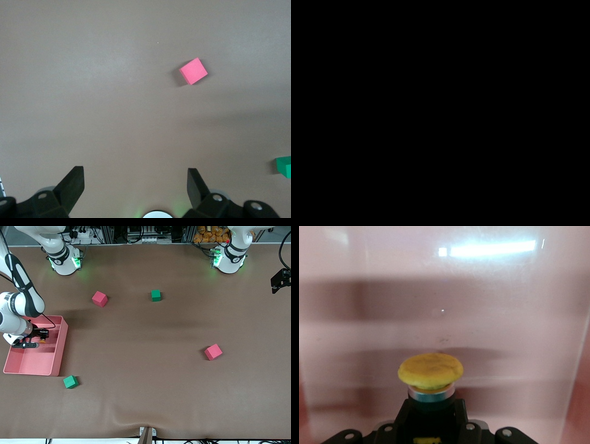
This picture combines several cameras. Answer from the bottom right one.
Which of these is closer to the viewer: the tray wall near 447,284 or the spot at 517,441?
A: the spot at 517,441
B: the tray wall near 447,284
A
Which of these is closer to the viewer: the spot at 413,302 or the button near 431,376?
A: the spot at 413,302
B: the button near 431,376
B
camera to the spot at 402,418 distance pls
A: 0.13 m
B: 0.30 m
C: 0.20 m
A
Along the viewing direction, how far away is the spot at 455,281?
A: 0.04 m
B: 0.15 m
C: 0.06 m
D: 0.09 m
B
